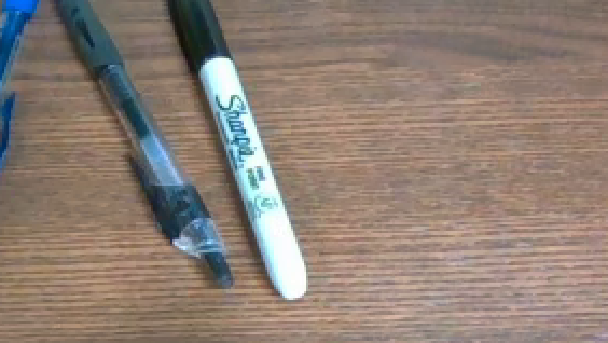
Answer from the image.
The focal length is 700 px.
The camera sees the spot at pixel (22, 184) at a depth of 21cm.
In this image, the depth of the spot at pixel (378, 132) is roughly 24cm.
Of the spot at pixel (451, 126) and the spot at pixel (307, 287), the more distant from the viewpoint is the spot at pixel (451, 126).
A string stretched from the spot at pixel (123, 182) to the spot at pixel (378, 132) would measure 9cm.
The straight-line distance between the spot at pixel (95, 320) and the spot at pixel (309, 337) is 6cm.
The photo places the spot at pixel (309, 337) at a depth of 20cm.
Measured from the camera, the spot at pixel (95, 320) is 19cm away.
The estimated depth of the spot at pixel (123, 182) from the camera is 22cm.
